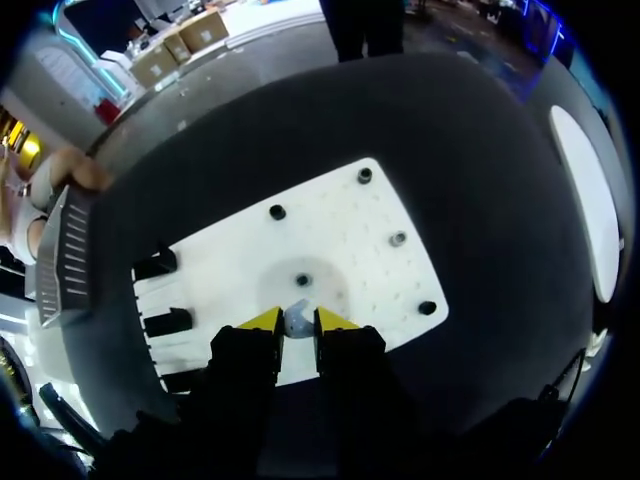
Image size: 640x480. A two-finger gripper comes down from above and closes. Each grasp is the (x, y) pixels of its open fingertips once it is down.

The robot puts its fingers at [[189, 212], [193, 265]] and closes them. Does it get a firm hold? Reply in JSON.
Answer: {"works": false, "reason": "misses"}

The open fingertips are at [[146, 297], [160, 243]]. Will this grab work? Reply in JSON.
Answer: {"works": true}

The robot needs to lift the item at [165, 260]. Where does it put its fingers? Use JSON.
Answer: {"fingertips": [[152, 249], [160, 290]]}

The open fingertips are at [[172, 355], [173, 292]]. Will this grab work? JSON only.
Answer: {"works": true}

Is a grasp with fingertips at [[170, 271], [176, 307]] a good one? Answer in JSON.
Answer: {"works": false, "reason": "misses"}

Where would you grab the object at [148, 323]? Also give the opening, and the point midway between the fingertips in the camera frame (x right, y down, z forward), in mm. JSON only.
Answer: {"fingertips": [[166, 303], [178, 344]], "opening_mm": 42, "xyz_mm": [-130, 87, 160]}

